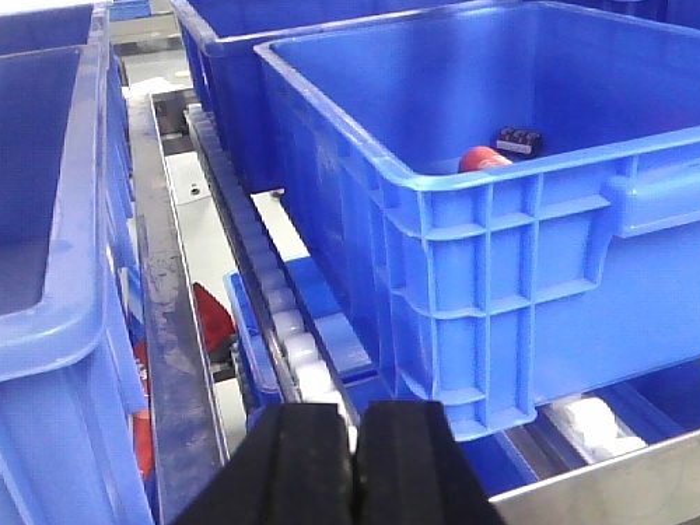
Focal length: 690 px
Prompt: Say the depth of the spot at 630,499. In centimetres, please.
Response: Maybe 40.1cm.

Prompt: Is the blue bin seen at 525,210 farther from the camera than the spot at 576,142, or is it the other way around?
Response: My answer is the spot at 576,142.

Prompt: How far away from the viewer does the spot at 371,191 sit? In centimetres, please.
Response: Somewhere near 38.4cm.

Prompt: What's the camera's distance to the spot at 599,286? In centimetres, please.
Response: Somewhere near 38.7cm.

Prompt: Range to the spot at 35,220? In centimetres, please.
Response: Approximately 66.5cm.

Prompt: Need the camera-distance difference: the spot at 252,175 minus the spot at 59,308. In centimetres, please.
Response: Estimated 49.9cm.

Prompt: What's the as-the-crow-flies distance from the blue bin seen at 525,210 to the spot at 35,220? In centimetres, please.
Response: About 50.4cm.

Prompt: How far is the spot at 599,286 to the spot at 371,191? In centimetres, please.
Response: About 13.7cm.

